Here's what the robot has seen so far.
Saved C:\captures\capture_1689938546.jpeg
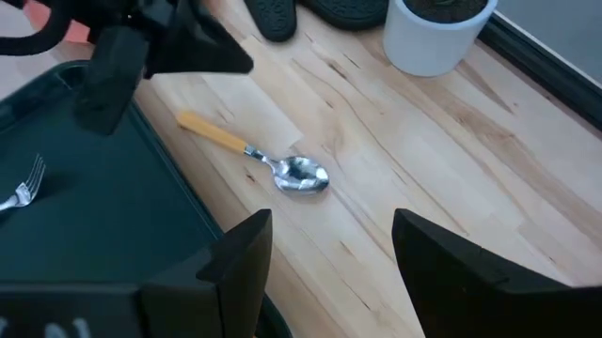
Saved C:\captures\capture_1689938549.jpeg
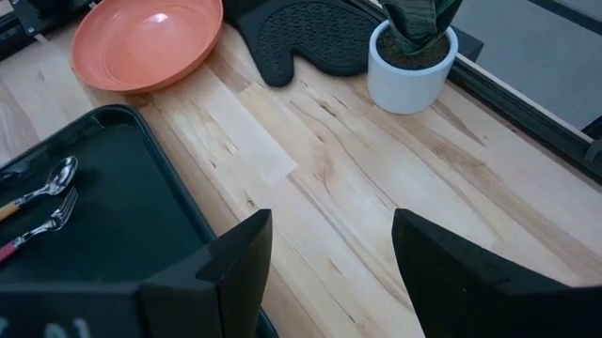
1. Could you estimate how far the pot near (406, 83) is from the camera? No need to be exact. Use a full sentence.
The pot near (406, 83) has a depth from the camera of 340mm.
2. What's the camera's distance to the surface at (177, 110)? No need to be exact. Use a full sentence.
From the lens, the surface at (177, 110) is about 444mm away.
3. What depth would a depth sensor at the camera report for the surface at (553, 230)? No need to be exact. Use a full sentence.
Relative to the camera, the surface at (553, 230) sits at a depth of 313mm.
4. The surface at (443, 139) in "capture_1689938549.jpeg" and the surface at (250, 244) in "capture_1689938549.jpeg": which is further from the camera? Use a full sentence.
Depth comparison of the surface at (443, 139) in "capture_1689938549.jpeg" and the surface at (250, 244) in "capture_1689938549.jpeg": the farther is the surface at (443, 139) in "capture_1689938549.jpeg".
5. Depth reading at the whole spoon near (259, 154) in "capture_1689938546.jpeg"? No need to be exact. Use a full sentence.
The whole spoon near (259, 154) in "capture_1689938546.jpeg" lies at roughly 328mm from the camera.
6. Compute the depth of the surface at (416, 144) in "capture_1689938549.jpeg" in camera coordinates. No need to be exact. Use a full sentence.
Relative to the camera, the surface at (416, 144) in "capture_1689938549.jpeg" sits at a depth of 374mm.
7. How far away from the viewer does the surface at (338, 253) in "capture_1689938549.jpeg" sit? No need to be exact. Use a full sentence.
Relative to the camera, the surface at (338, 253) in "capture_1689938549.jpeg" sits at a depth of 332mm.
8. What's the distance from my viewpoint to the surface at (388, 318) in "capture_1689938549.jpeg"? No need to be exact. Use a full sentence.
The depth of the surface at (388, 318) in "capture_1689938549.jpeg" is 301mm.
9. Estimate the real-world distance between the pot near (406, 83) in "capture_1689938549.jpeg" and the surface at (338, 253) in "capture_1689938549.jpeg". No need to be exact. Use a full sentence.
From the pot near (406, 83) in "capture_1689938549.jpeg" to the surface at (338, 253) in "capture_1689938549.jpeg" it is 204mm.
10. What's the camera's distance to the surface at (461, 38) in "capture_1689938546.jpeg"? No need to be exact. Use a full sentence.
The camera depth at the surface at (461, 38) in "capture_1689938546.jpeg" is 286mm.
